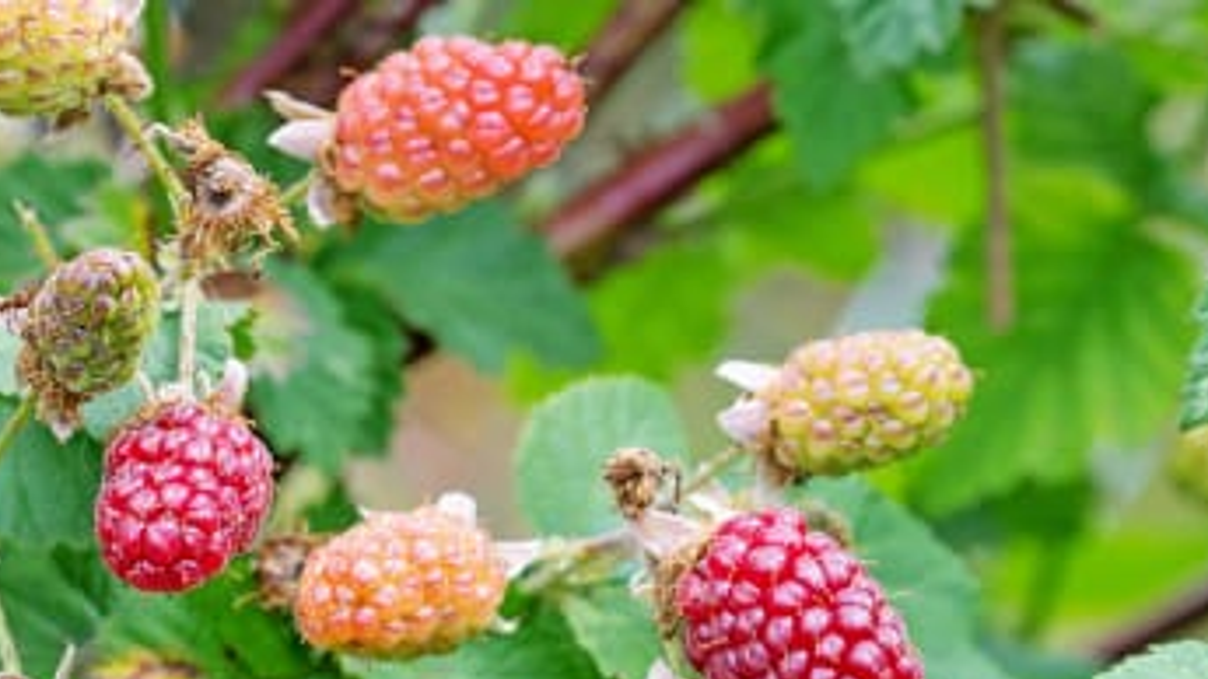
I want to know how far the branch at pixel column 656, row 180 is from pixel column 789, row 61.
=> 63 mm
How far back from the lens is the branch at pixel column 656, row 180?
=> 698 mm
I want to know how far pixel column 625, row 211 is from the camera.
=> 699 mm
how much farther is pixel column 1143, row 183 compared to pixel column 85, row 659
=> 187 mm
What's the depth of pixel column 789, row 61 in this frame?
=> 637 mm
Estimate how far pixel column 85, row 659 lies from pixel column 1143, row 183 in the physical scene.
=> 258 mm
